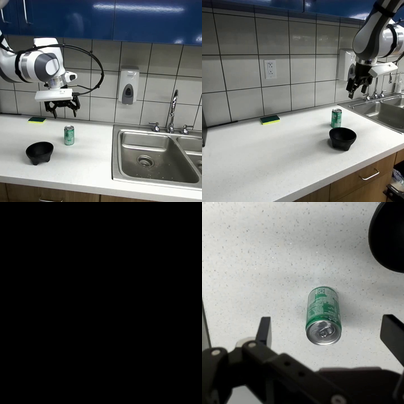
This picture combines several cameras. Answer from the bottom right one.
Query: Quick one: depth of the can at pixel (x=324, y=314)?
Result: 31.8 centimetres
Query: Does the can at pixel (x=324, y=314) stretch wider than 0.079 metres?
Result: no
